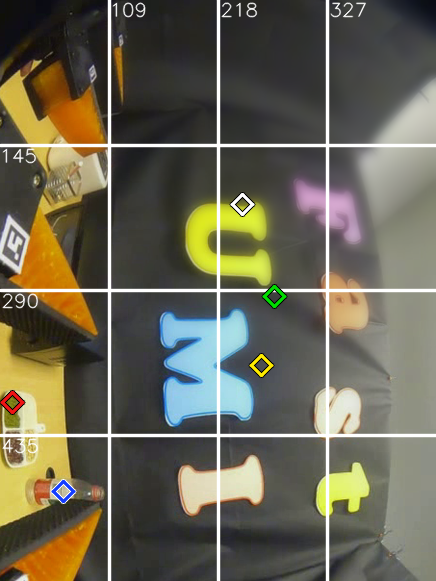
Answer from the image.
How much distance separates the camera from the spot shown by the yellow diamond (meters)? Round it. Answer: 0.90 meters
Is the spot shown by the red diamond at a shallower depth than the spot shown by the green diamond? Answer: Yes
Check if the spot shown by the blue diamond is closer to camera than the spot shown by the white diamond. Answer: Yes
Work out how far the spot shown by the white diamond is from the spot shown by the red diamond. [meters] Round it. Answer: 0.98 meters
